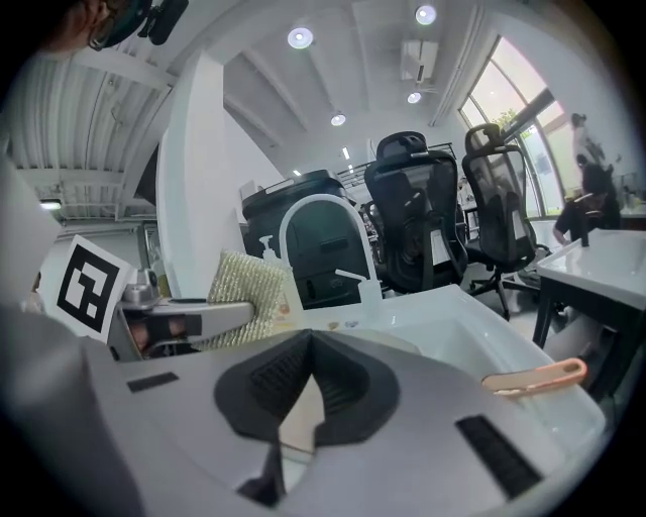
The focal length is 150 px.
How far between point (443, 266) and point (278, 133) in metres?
6.223

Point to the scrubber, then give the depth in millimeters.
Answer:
(248, 294), 166 millimeters

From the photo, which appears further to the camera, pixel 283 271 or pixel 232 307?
pixel 283 271

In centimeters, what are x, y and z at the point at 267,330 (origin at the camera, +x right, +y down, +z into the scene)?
(-5.7, 8.5, 16.3)

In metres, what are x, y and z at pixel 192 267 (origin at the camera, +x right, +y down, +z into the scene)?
(-0.413, 0.031, 0.424)

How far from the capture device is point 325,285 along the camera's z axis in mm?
649

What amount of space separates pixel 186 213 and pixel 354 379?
2.005ft

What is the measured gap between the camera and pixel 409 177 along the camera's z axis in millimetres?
595

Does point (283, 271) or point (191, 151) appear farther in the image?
point (191, 151)

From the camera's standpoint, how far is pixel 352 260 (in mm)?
640

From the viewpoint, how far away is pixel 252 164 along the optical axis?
2230 millimetres

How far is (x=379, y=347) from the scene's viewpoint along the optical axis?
7.6 centimetres

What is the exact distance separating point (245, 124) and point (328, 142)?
2.851 metres

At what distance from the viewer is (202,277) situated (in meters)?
0.428

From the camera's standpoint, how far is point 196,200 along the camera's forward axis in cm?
44.5

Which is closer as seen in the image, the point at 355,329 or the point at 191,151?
the point at 355,329

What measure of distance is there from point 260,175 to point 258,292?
9.128ft

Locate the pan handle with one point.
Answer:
[535,378]

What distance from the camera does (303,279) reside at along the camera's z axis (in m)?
0.661
